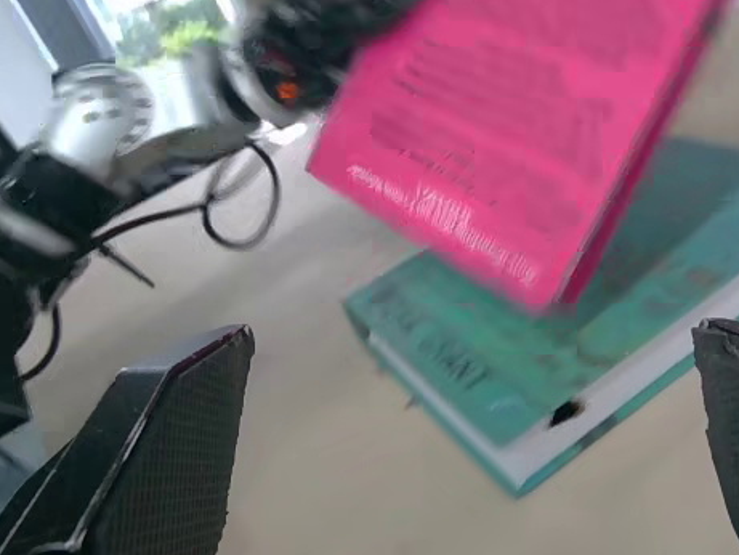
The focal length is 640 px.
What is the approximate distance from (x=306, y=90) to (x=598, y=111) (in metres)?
0.173

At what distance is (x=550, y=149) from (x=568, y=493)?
0.457 feet

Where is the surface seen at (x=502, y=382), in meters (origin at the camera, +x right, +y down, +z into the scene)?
(0.058, 0.046, 0.271)

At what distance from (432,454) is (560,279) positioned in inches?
4.15

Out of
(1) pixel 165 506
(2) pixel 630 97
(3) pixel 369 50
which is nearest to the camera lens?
(1) pixel 165 506

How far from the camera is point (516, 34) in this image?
27.4cm

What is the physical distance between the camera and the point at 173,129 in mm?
382

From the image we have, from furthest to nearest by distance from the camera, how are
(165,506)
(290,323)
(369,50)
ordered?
(290,323) → (369,50) → (165,506)

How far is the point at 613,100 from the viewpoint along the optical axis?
24.2 centimetres

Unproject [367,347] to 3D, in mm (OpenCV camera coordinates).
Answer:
(-1, 42, 382)

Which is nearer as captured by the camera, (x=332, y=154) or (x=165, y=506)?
(x=165, y=506)

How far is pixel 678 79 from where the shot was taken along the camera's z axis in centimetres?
23.1

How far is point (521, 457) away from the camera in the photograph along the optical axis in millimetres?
251

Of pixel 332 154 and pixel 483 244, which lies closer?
pixel 483 244

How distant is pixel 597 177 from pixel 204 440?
8.02 inches

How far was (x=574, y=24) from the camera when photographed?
256 mm

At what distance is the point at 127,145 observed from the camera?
1.257 feet

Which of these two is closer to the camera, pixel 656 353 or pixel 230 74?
pixel 656 353

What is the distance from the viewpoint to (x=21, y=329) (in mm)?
371

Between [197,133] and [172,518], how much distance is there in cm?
34.2

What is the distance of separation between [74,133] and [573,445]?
12.54 inches

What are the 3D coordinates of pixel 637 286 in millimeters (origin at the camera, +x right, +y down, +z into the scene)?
(125, 4, 288)

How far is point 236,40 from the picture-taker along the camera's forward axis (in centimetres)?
36.2
